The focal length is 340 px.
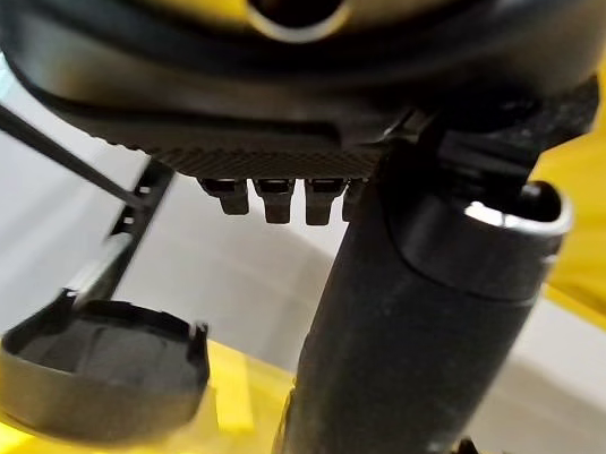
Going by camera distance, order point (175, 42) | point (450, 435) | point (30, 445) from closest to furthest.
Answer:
point (175, 42)
point (450, 435)
point (30, 445)

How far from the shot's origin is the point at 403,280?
6.7 cm

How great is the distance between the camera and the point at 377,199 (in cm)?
7.0

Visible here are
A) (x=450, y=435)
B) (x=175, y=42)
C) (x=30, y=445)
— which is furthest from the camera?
(x=30, y=445)

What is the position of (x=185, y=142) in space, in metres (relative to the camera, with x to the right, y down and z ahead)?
(-0.023, -0.016, 0.067)

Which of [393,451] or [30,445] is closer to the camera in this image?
[393,451]

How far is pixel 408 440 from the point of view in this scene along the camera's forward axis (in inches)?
3.07

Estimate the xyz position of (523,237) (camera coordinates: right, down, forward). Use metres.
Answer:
(0.038, 0.002, 0.059)

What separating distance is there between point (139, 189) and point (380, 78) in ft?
1.821

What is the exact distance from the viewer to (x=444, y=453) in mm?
78

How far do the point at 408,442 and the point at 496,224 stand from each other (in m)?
0.055

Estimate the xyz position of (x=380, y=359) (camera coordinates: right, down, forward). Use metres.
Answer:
(0.017, 0.030, 0.074)

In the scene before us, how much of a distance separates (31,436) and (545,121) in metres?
0.216

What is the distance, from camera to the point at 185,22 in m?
0.049

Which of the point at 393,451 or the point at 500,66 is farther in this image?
the point at 393,451

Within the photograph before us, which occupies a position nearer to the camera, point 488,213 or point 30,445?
point 488,213

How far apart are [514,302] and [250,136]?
0.059 metres

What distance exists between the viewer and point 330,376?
8.3cm

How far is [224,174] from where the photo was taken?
0.092 metres

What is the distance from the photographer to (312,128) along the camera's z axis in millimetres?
62

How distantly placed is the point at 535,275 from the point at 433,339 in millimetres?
22

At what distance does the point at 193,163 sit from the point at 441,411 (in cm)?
8.3

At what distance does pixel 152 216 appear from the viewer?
54.6 centimetres
